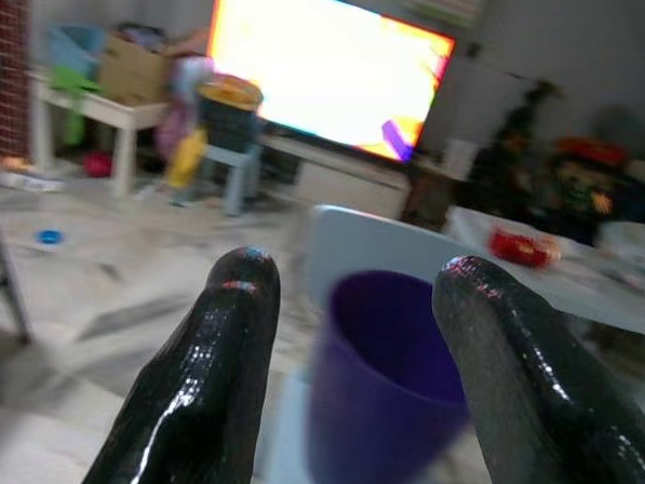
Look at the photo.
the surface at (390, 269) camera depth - 86.2 centimeters
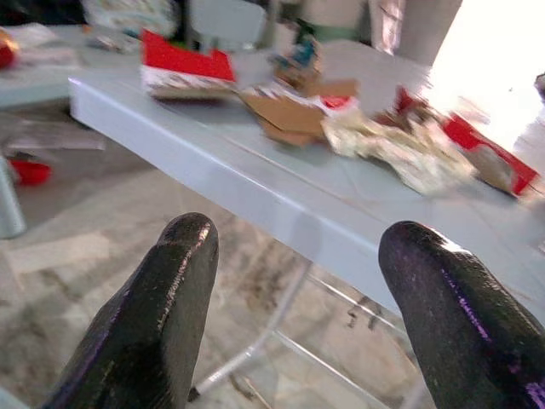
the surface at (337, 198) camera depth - 27.7 centimeters
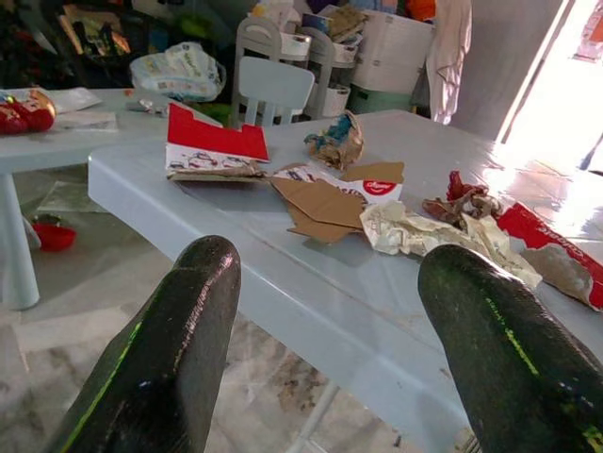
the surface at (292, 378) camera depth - 107.1 centimeters
